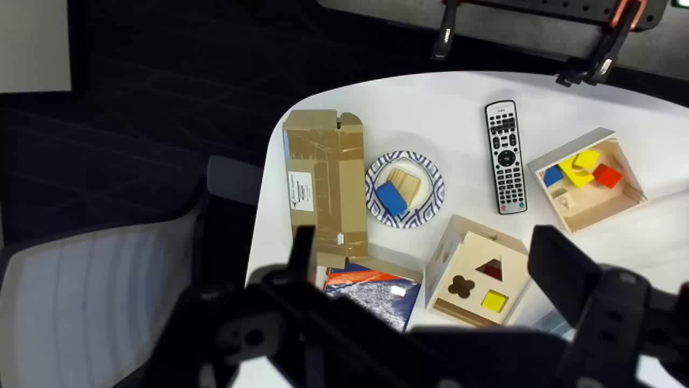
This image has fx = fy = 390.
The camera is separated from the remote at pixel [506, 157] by 70 centimetres.
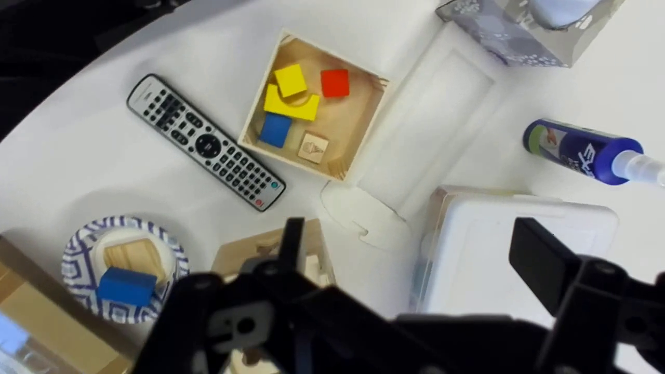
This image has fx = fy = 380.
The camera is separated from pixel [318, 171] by 46 centimetres.
